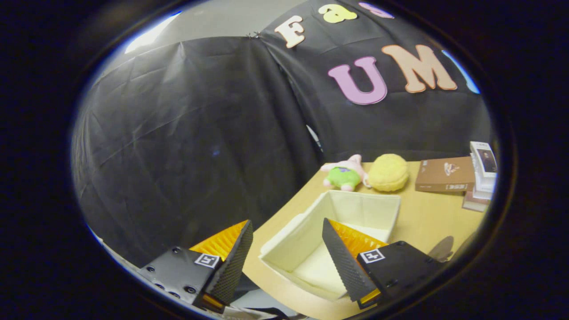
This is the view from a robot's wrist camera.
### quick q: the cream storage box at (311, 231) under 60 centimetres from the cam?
Yes.

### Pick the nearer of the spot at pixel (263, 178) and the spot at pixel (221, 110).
The spot at pixel (221, 110).

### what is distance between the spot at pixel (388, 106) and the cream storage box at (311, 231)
76.2 centimetres.

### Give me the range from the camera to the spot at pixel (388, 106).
57.0 centimetres.

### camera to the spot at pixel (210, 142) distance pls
54.8 centimetres.

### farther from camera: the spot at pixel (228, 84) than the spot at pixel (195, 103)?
Yes.

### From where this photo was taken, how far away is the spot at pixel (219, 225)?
55.0 centimetres.

